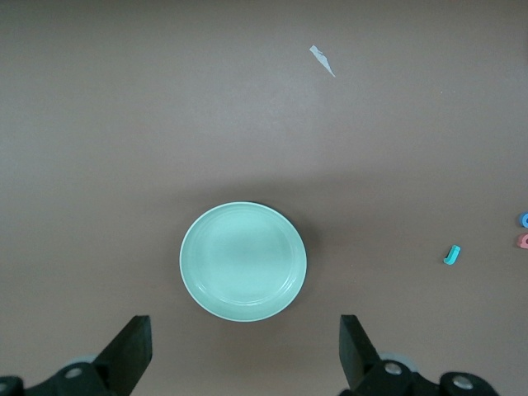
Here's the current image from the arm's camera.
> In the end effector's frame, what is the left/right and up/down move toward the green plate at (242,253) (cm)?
Left 2.8 centimetres, then down 5.3 centimetres
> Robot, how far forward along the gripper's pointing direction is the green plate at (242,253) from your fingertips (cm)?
34.9 centimetres
